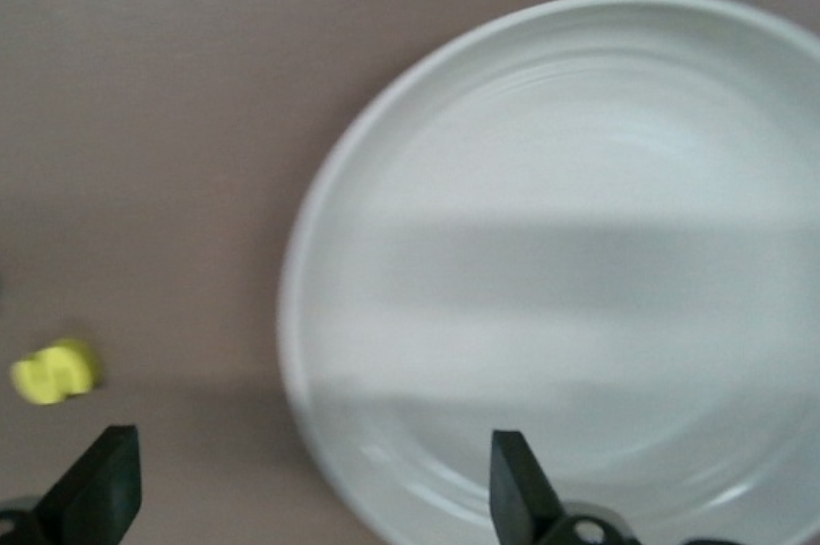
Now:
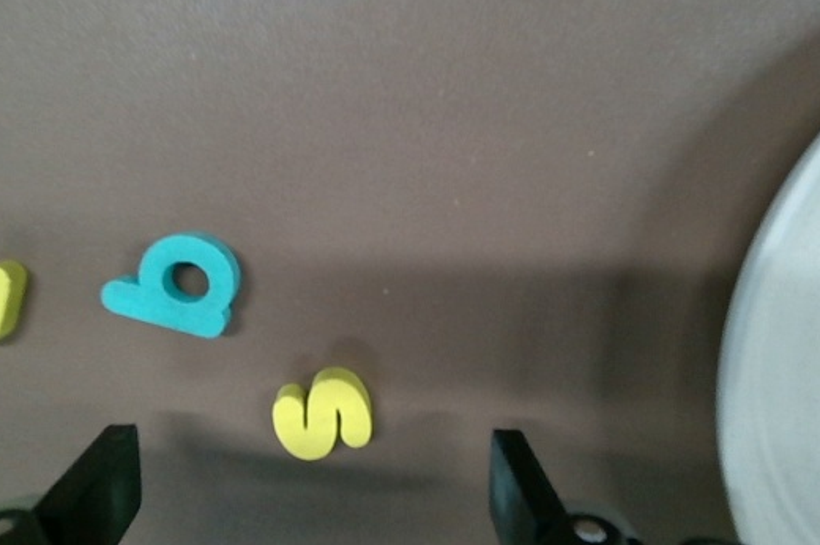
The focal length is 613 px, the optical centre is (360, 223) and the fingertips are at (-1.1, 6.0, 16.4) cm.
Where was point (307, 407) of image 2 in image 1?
[42, 367]
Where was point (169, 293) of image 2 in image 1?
out of view
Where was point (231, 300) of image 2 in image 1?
out of view
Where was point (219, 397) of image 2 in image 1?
out of view
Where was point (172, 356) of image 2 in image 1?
out of view
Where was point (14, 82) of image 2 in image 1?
out of view
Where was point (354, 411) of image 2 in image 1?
[77, 369]
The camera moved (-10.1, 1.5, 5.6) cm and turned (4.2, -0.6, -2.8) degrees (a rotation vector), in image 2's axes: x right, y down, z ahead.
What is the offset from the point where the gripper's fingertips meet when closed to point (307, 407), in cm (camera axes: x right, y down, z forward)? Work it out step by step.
In image 1: (42, 367)
Lens distortion: small
Without the rotation = (42, 367) rotated by (-4.2, 0.6, 2.8) degrees = (36, 398)
Disparity in x = 36 − 307 = -271 px
Pixels from centre = 36 − 360 = -324 px
Depth = (focal length × move right − pixels from centre × move ahead) / disparity = (613 × (-10.1) − (-324) × 5.6) / (-271) = (-6191.3 − (-1814.4)) / (-271) = -4376.9 / (-271) = 16.2 cm
Right of the camera = (x − centre x) × depth / focal length = (307 − 360) × 16.2 / 613 = -1.4 cm
Down from the camera = (y − centre y) × depth / focal length = (407 − 223) × 16.2 / 613 = 4.9 cm
From the fingertips = (right, down, depth) − fingertips = (-1.4, 4.9, 16.2) − (-1.1, 6.0, 16.4) = (-0.3, -1.1, -0.2) cm
Between the fingers? maybe
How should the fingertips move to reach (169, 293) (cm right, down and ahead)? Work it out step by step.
In image 1: out of view, so can't triangulate
Estimated depth ≈ 15.3 cm
Right of the camera = (x − centre x) × depth / focal length = (169 − 360) × 15.3 / 613 = -4.8 cm
Down from the camera = (y − centre y) × depth / focal length = (293 − 223) × 15.3 / 613 = 1.7 cm
From the fingertips = (right, down, depth) − fingertips = (-4.8, 1.7, 15.3) − (-1.1, 6.0, 16.4) = (-3.7, -4.3, -1.1) cm
Between the fingers? no
